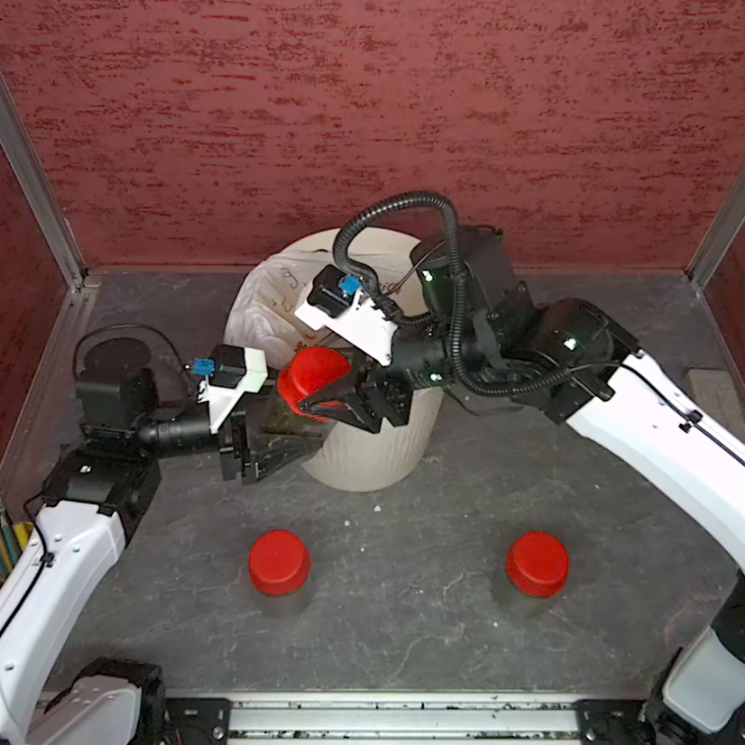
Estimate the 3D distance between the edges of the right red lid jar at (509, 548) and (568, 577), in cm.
7.3
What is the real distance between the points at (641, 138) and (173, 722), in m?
1.054
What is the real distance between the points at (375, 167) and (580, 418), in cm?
71.4
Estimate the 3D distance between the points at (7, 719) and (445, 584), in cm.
57.9
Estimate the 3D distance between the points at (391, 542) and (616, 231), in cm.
70.0
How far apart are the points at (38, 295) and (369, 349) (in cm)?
83.7
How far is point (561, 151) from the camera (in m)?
1.062
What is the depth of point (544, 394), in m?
0.461
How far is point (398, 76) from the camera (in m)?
0.954
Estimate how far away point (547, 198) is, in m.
1.134
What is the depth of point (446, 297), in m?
0.500
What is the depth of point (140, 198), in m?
1.144
